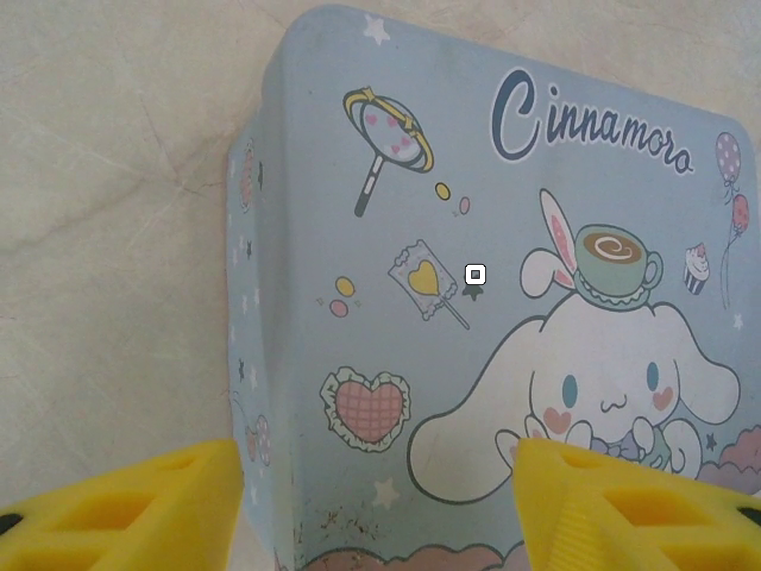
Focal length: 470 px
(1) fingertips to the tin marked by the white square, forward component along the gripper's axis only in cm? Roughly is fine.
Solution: 3 centimetres.
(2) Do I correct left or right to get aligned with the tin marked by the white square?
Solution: Right.
